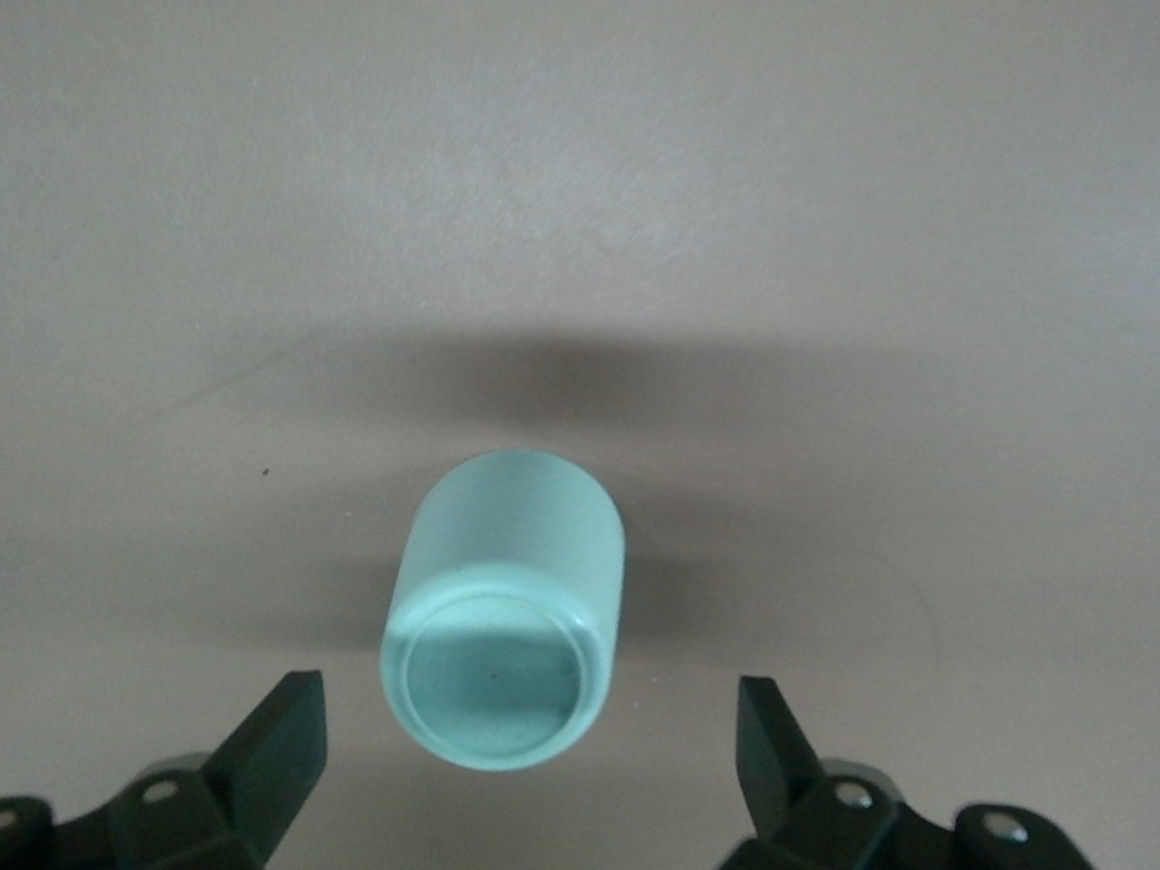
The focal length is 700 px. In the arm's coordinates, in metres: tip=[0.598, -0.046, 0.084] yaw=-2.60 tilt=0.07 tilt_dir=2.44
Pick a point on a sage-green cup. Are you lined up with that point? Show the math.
Sage-green cup: pixel (508, 608)
Going straight down, the gripper lands at: (539, 674)
Offset right in the image ~ -0.007 m
Offset up in the image ~ 0.018 m
Image right, in the arm's axes = (cos(yaw), sin(yaw)) = (cos(-2.60), sin(-2.60)) = (-0.857, -0.516)
Image up, in the arm's axes = (-sin(yaw), cos(yaw)) = (0.516, -0.857)
Move = offset right * image right + offset up * image up = -0.007 * (-0.857, -0.516) + 0.018 * (0.516, -0.857) = (0.015, -0.012) m
New position = tip + move = (0.598, -0.046) + (0.015, -0.012) = (0.613, -0.058) m
Distance to move = sqrt(0.015**2 + (-0.012)**2) = 0.019 m
Lined up (within 0.02 m)? 0.019 < 0.02, so yes
